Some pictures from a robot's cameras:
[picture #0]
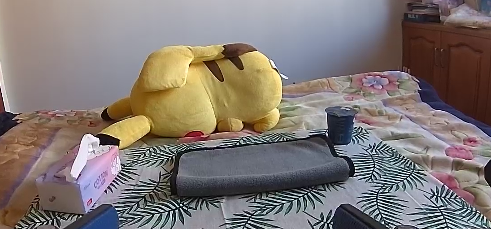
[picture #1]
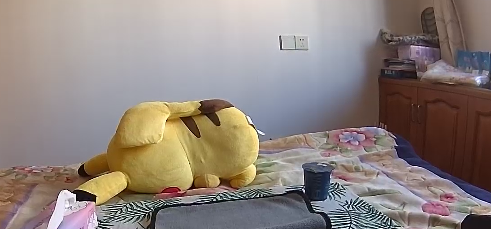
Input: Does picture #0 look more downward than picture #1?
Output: yes
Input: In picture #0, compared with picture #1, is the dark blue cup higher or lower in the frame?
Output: higher
